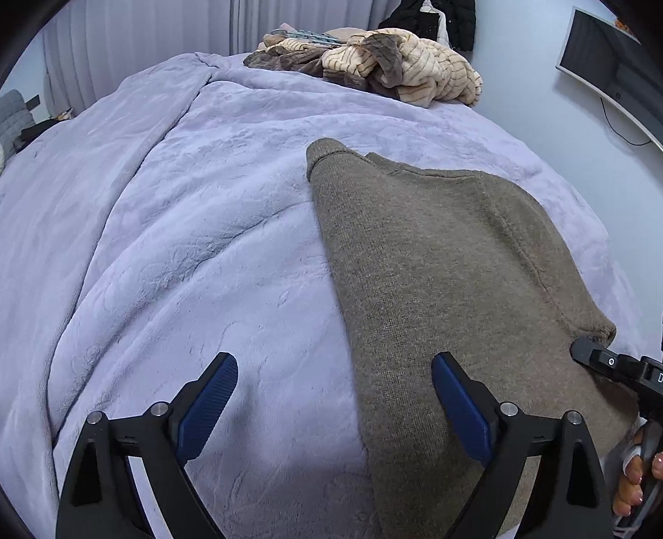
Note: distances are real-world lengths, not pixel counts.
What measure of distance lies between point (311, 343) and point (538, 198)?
13.21 inches

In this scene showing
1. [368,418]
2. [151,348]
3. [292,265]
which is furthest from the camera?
[292,265]

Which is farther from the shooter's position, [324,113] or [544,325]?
[324,113]

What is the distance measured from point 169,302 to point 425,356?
0.161m

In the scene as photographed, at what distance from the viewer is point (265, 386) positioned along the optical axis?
5.23 inches

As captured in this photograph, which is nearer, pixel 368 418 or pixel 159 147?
pixel 368 418

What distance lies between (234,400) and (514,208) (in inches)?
10.12

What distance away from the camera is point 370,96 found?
1.149 ft

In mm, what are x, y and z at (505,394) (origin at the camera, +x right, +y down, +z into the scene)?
(88, 62, 98)

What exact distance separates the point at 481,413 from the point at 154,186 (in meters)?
0.308

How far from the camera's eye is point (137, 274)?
155 millimetres

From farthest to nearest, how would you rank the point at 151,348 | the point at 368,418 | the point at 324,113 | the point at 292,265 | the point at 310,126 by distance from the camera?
the point at 324,113 > the point at 310,126 > the point at 292,265 > the point at 151,348 > the point at 368,418

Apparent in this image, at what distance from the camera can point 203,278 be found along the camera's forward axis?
0.547ft

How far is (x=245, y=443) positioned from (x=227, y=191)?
0.195 meters

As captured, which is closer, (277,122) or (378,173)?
(378,173)

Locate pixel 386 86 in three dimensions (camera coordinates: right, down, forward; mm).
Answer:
(106, -366, 414)

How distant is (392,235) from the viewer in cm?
14.3

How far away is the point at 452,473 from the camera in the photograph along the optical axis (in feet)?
0.244

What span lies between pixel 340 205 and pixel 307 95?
0.295 m

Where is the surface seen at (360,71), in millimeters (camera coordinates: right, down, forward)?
(57, -407, 415)

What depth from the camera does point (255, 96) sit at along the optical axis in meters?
0.336

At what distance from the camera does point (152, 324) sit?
5.54 inches

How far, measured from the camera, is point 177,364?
0.431 ft
